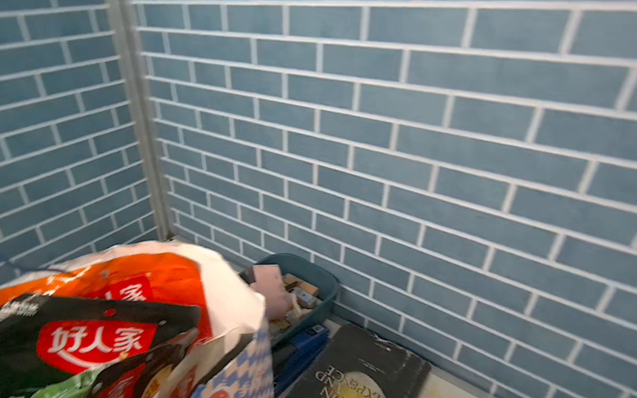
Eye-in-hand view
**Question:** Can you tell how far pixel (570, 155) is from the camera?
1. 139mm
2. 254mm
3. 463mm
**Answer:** 3.

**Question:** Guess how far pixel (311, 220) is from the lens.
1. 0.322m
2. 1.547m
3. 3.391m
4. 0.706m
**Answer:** 4.

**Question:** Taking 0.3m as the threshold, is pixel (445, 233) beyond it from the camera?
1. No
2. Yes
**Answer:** 2.

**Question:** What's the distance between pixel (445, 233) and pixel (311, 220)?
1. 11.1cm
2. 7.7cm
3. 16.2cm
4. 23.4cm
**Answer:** 4.

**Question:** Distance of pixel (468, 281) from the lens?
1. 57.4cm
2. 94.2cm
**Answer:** 1.

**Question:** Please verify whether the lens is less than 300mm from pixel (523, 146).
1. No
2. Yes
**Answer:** 1.

